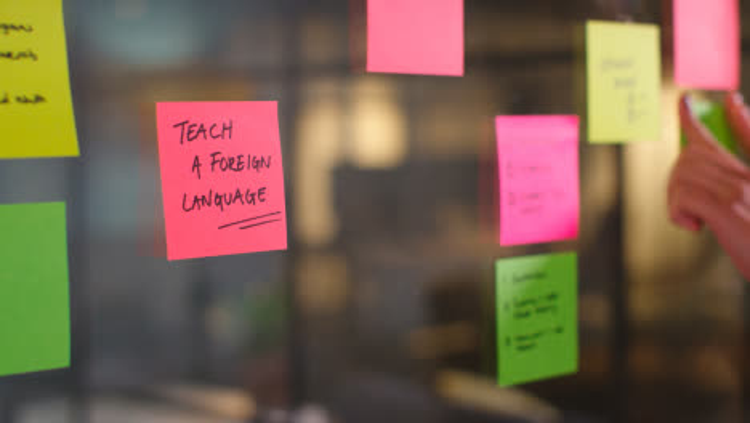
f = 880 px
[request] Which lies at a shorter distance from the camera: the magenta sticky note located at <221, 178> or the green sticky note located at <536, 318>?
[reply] The magenta sticky note
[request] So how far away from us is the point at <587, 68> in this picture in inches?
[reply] 21.3 inches
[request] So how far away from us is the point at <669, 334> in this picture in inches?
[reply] 23.2 inches
